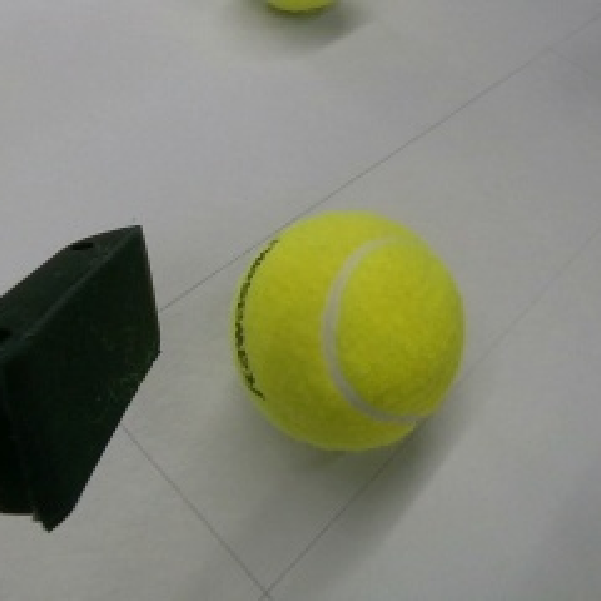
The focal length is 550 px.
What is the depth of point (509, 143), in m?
0.268
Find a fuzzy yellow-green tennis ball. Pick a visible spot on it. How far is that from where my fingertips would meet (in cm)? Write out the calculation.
Where the fingertips would meet: pixel (382, 277), depth ≈ 10.8 cm
Fuzzy yellow-green tennis ball: pixel (349, 316), depth ≈ 12.8 cm
Forward = object depth - fingertip depth = 12.8 - 10.8 = 2.0 cm
Right of the fingertips ≈ -0.7 cm
Down from the fingertips ≈ 0.8 cm
Distance = √(forward² + right² + down²) = √(2.0² + (-0.7)² + 0.8²) = 2.3 cm
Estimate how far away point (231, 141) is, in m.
0.242
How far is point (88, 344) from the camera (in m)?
0.076
